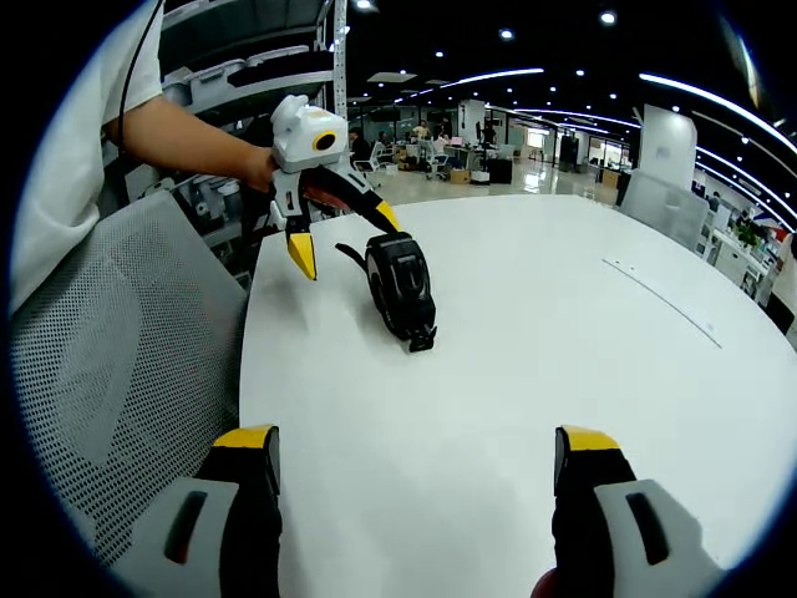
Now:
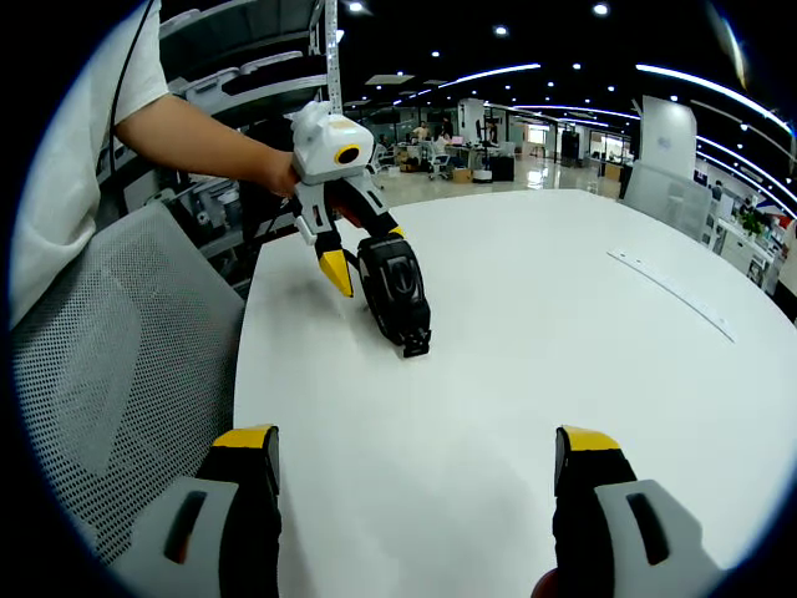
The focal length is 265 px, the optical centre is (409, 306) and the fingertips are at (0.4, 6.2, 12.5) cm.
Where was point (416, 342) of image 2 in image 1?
[422, 337]
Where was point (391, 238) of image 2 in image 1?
[400, 237]
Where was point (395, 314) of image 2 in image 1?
[401, 310]
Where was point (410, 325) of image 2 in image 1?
[416, 321]
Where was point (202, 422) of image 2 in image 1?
[202, 416]
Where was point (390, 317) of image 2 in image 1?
[397, 312]
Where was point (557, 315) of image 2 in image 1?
[553, 317]
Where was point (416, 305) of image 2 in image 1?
[422, 303]
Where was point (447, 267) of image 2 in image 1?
[450, 267]
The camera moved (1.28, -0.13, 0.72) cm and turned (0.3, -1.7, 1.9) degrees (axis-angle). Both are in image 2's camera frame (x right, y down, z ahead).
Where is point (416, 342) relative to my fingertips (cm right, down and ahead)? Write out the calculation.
Same point in image 1: (422, 337)
Lens distortion: small
With the camera's turn undone = (422, 337) rotated by (-0.3, 1.7, -1.9) degrees = (431, 338)
Parallax in x = 431 - 416 = 15 px
Pixels from centre = 431 - 409 = 22 px
Depth = (focal length * move right - pixels from centre * move ahead) / parallax = (265 * 1.28 - 22 * 0.72) / 15 = (339.2 - 15.84) / 15 = 323.36 / 15 = 21.6 cm
Right of the camera = (x - centre x) * depth / focal length = (416 - 409) * 21.6 / 265 = 0.6 cm
Down from the camera = (y - centre y) * depth / focal length = (342 - 306) * 21.6 / 265 = 2.9 cm
Offset = (right, down, depth) - fingertips = (0.6, 2.9, 21.6) - (0.4, 6.2, 12.5) = (0.2, -3.3, 9.1) cm
Would closing now pinch that exact spot? no
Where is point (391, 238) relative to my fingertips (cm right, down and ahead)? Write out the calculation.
Same point in image 1: (400, 237)
Lens distortion: small
With the camera's turn undone = (400, 237) rotated by (-0.3, 1.7, -1.9) degrees = (406, 239)
Parallax in x = 406 - 391 = 15 px
Pixels from centre = 406 - 409 = -3 px
Depth = (focal length * move right - pixels from centre * move ahead) / parallax = (265 * 1.28 - (-3) * 0.72) / 15 = (339.2 - (-2.16)) / 15 = 341.36 / 15 = 22.8 cm
Right of the camera: about -1.5 cm
Down from the camera: about -6.0 cm
Offset = (right, down, depth) - fingertips = (-1.5, -6.0, 22.8) - (0.4, 6.2, 12.5) = (-1.9, -12.2, 10.3) cm
Would closing now pinch that exact spot? no
